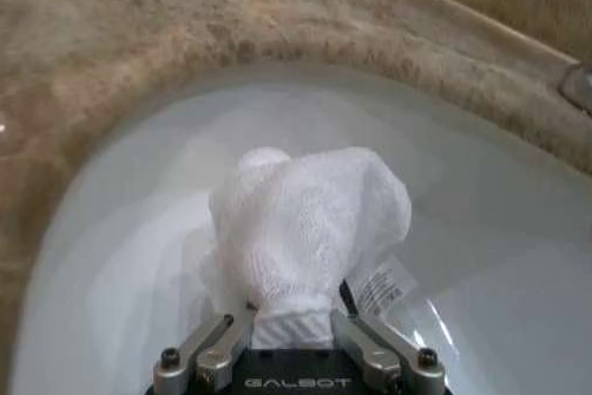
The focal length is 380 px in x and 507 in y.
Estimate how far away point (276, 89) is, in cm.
31.2
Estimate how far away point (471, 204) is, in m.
0.312
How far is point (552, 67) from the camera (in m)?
0.328
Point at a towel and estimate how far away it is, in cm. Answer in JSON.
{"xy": [302, 221], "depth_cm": 17.0}
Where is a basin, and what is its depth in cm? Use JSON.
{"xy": [504, 265], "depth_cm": 30.2}
